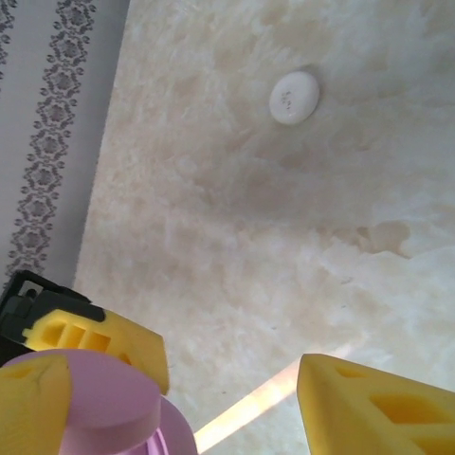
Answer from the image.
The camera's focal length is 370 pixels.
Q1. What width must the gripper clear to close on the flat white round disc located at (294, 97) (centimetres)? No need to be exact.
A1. 5cm

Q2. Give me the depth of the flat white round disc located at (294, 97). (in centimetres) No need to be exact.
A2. I'd estimate 34cm.

